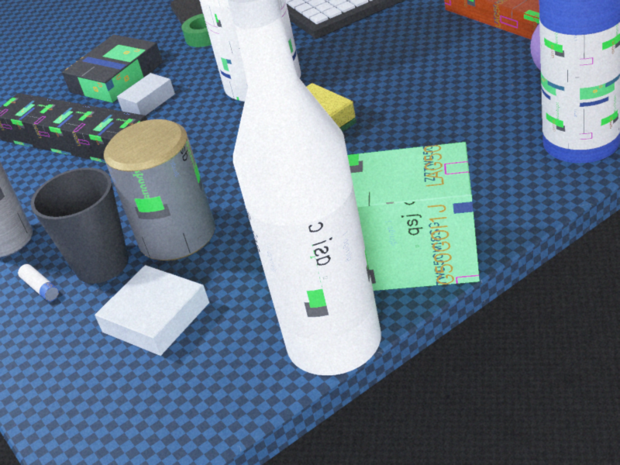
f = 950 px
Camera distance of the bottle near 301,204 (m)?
0.617m
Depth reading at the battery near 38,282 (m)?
0.851m
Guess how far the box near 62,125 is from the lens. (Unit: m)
1.013m
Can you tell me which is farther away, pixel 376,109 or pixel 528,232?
pixel 376,109
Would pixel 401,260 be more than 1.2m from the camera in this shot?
no
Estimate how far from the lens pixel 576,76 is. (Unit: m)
0.808m
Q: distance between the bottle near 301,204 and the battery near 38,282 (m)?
0.340m
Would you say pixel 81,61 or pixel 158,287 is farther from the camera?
pixel 81,61
